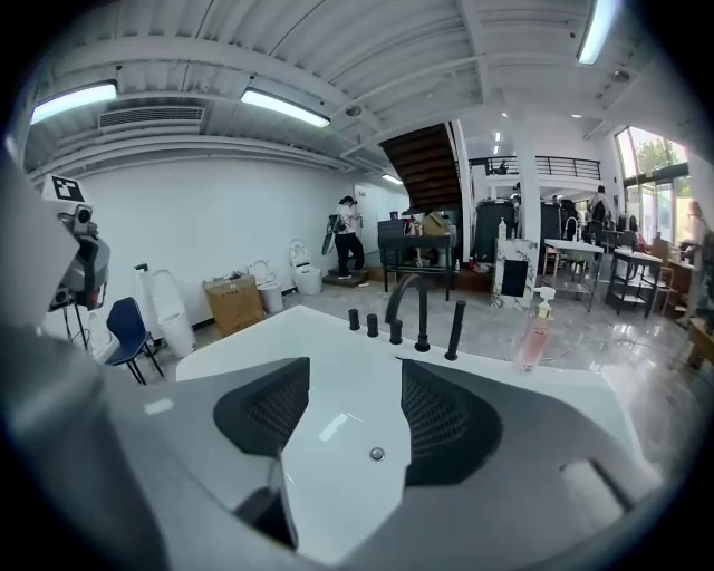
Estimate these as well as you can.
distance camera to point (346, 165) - 3.39 m
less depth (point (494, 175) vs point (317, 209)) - Point (317, 209)
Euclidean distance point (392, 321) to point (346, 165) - 4.06 m
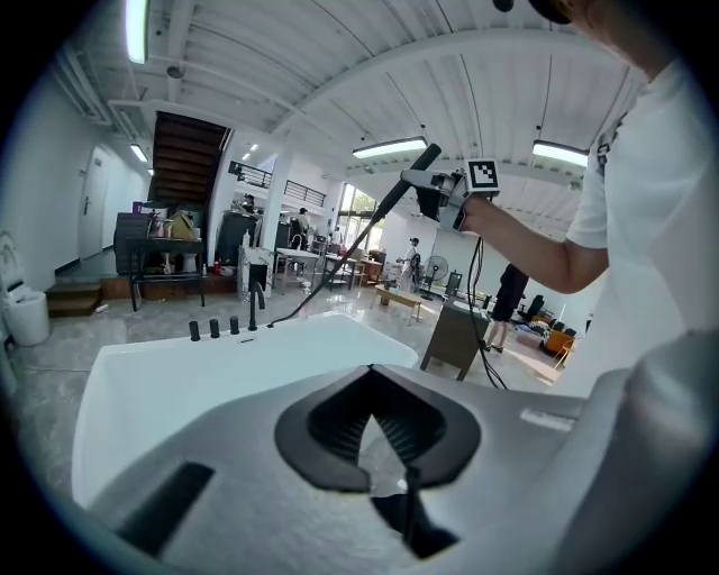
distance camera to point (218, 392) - 0.57 m
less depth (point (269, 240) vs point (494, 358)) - Point (494, 358)
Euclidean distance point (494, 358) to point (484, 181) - 2.99 m
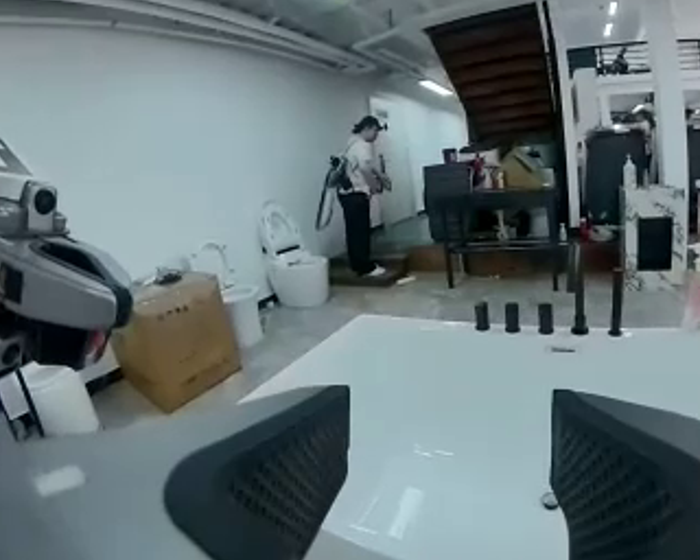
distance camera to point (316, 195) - 3.92 m
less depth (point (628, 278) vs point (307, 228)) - Point (628, 278)
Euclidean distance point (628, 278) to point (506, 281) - 1.09 m
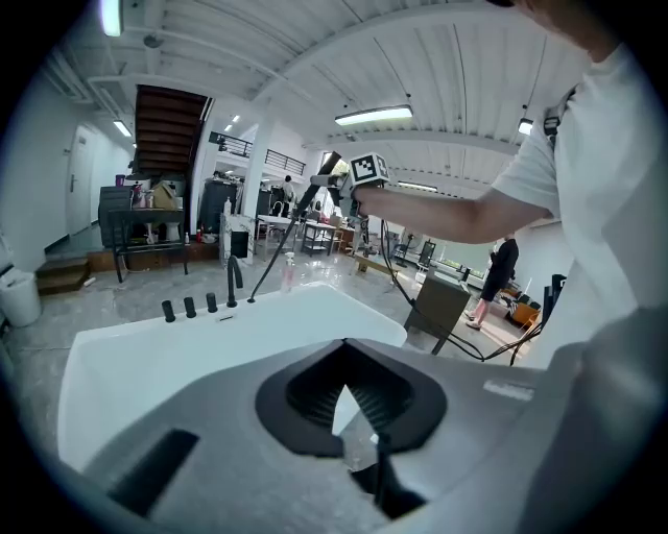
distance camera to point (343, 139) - 2.92 m
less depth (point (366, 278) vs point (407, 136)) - Point (407, 136)
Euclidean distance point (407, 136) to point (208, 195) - 3.54 m
